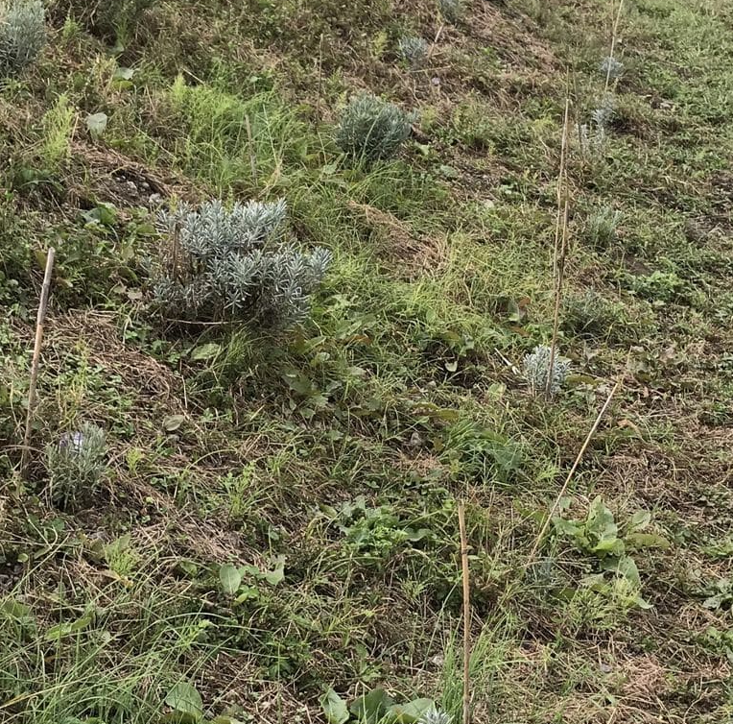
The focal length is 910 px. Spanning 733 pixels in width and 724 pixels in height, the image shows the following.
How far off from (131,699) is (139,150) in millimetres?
2553

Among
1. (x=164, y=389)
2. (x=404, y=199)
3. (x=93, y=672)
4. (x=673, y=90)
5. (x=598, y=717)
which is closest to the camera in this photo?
(x=93, y=672)

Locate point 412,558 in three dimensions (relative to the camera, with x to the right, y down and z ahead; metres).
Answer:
(0.13, 0.59, 2.79)

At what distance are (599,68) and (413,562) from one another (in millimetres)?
5624

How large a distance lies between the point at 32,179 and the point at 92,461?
1407 millimetres

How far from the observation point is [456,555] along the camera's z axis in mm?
2814

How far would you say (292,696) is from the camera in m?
2.34

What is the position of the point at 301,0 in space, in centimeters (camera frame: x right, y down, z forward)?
(-43, -238, 591)

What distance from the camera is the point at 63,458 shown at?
246 centimetres

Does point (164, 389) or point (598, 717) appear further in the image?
point (164, 389)

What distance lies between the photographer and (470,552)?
2877mm

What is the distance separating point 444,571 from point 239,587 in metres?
0.65

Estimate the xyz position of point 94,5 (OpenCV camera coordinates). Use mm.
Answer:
(-1403, -1842, 4554)

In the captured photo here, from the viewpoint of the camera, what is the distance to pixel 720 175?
6027 mm

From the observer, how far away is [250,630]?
241 centimetres

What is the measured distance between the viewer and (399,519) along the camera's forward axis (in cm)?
292

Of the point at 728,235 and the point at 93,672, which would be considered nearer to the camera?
the point at 93,672

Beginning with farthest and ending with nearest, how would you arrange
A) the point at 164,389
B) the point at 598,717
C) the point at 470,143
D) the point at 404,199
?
the point at 470,143 → the point at 404,199 → the point at 164,389 → the point at 598,717

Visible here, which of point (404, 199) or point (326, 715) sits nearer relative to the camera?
point (326, 715)

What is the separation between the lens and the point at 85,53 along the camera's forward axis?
433 centimetres

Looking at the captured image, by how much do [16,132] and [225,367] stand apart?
135 centimetres

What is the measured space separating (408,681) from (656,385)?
6.44ft

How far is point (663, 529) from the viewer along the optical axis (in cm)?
315
